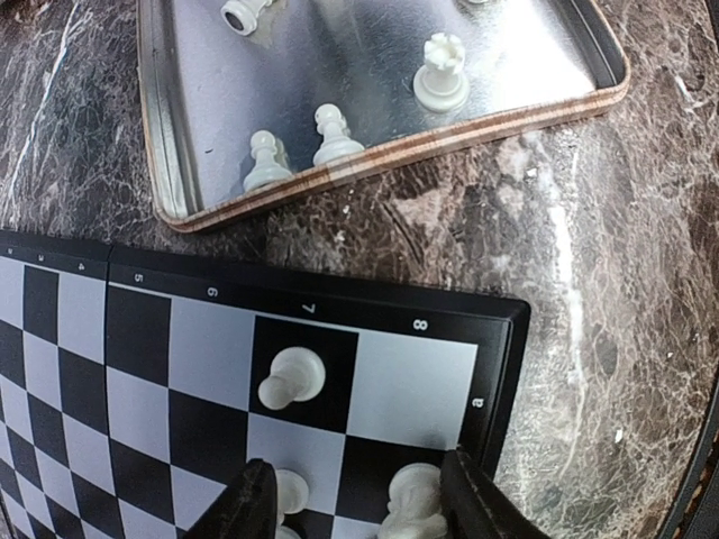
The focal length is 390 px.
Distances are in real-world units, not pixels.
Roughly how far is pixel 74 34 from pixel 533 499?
12.30 inches

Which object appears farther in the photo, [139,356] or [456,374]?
[139,356]

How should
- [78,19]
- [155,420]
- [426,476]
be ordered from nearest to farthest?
[426,476] < [155,420] < [78,19]

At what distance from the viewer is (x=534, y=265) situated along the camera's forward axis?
11.1 centimetres

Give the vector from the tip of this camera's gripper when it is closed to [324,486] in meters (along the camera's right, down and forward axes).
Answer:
(-0.011, 0.014, 0.016)

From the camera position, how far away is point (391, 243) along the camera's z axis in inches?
4.72

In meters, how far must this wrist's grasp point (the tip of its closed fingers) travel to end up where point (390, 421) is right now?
0.019

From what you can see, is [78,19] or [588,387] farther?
[78,19]

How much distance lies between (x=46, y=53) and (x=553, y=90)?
26.5 centimetres

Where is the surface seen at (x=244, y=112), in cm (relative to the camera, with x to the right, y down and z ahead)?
(-3.8, -5.7, 12.8)

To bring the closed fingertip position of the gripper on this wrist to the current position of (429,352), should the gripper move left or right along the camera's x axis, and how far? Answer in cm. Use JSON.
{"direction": "right", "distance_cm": 1.9}

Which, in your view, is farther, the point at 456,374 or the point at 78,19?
the point at 78,19

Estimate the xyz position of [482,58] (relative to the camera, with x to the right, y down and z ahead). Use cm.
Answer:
(4.5, -7.1, 11.1)

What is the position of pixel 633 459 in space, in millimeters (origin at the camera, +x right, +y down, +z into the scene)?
(104, 69, 103)

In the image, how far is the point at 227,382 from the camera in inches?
4.49

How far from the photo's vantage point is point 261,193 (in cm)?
11.3

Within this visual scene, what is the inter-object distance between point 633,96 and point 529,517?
0.157m

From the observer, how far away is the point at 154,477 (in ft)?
0.400

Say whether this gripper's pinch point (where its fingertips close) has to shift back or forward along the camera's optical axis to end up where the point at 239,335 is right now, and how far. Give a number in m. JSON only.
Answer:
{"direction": "forward", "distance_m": 0.020}

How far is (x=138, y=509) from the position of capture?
0.409ft

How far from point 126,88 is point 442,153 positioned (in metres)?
0.140

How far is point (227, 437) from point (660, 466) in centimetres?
16.1

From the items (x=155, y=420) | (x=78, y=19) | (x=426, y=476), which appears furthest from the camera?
(x=78, y=19)

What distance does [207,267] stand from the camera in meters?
0.115

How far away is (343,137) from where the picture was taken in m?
0.111

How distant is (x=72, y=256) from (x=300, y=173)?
0.102 metres

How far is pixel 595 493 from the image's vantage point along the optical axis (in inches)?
4.18
